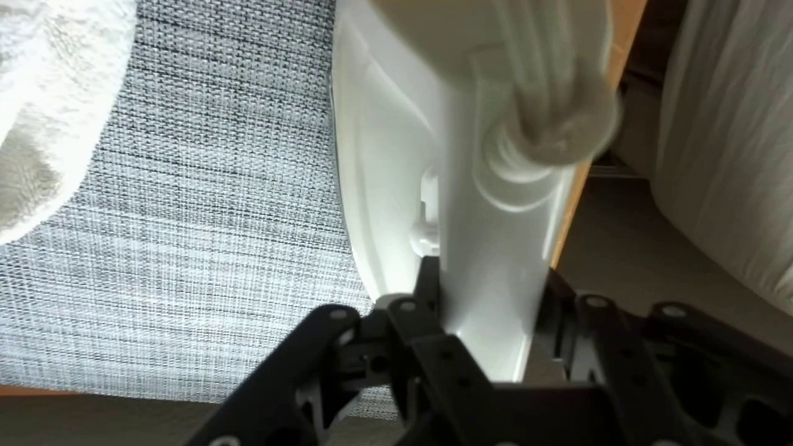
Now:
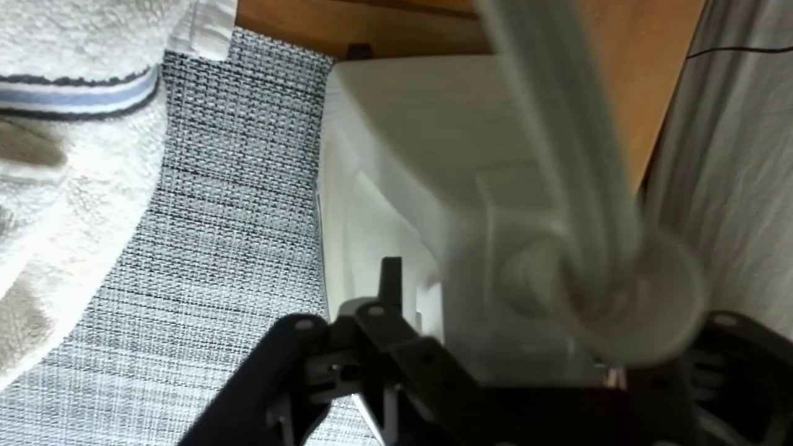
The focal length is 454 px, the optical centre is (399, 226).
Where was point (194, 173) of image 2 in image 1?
[175, 25]
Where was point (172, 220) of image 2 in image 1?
[160, 78]
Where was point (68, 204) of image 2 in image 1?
[50, 47]
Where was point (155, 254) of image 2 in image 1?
[148, 114]
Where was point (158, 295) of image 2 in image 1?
[158, 157]
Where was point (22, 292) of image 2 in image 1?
[26, 147]
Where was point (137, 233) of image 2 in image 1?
[128, 92]
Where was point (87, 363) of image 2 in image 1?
[102, 227]
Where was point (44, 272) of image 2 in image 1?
[41, 123]
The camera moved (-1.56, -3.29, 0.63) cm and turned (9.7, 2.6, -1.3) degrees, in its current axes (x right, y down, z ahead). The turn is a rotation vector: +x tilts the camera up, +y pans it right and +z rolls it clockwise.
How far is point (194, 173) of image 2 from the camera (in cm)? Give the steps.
In image 1: (175, 25)
Lens distortion: small
With the camera's turn undone = (175, 25) rotated by (-9.7, -2.6, 1.3) degrees = (167, 103)
Disparity in y = 103 − 173 = -70 px
Pixels from centre = 103 − 226 = -123 px
Depth = (focal length × move down − pixels from centre × move ahead) / disparity = (454 × (-3.29) − (-123) × 0.63) / (-70) = (-1493.66 − (-77.49)) / (-70) = -1416.17 / (-70) = 20.2 cm
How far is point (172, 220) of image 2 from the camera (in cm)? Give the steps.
In image 1: (160, 78)
Lens distortion: small
With the camera's turn undone = (160, 78) rotated by (-9.7, -2.6, 1.3) degrees = (146, 151)
Disparity in y = 151 − 220 = -69 px
Pixels from centre = 151 − 226 = -75 px
Depth = (focal length × move down − pixels from centre × move ahead) / disparity = (454 × (-3.29) − (-75) × 0.63) / (-69) = (-1493.66 − (-47.25)) / (-69) = -1446.41 / (-69) = 21.0 cm
